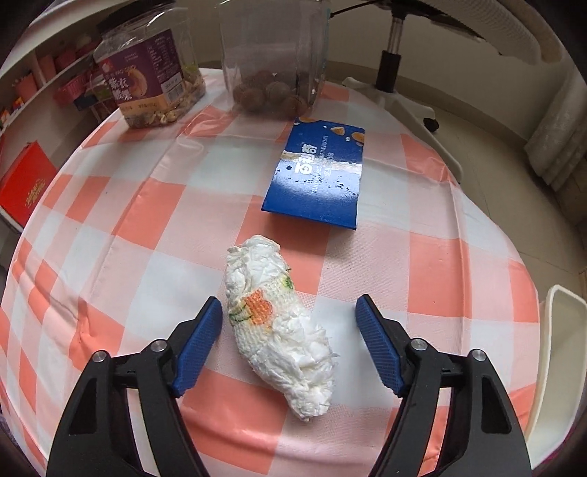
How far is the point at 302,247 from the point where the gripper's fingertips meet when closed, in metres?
0.033

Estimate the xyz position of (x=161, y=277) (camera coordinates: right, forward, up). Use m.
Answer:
(-0.081, 0.126, -0.022)

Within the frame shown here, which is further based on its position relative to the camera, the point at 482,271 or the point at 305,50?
the point at 305,50

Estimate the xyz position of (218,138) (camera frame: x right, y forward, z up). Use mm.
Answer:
(-65, 185, 96)

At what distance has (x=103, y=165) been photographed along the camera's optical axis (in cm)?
18.6

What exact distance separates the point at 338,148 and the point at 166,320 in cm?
15.7

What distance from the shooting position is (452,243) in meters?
0.130

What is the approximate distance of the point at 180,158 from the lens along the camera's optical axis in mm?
172

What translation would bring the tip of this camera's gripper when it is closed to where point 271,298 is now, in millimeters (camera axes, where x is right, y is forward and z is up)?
(-7, -36, 11)

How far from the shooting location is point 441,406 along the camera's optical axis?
0.271 ft

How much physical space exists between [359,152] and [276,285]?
0.107m

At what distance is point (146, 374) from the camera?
0.178 ft

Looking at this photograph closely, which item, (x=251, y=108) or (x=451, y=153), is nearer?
(x=251, y=108)

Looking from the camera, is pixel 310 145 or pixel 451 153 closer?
pixel 310 145

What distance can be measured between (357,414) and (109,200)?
25.0 cm

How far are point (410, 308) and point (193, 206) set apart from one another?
0.518 feet

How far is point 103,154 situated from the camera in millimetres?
198

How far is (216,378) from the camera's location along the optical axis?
10.0 cm

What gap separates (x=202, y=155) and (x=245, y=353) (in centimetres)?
16.0

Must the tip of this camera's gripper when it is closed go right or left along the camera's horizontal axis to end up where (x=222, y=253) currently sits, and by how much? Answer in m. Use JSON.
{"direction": "left", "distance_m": 0.041}

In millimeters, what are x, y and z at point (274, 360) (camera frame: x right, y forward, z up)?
(-6, 81, -46)

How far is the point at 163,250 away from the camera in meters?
0.135

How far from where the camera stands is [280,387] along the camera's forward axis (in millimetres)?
78

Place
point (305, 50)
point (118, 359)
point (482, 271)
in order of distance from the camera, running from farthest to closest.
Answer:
point (305, 50), point (482, 271), point (118, 359)

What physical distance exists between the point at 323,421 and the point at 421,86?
3.909 feet

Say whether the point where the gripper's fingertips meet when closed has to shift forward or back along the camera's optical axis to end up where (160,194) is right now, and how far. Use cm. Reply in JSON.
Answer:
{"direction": "forward", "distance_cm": 2.4}

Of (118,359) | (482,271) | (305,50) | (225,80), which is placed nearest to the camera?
(118,359)
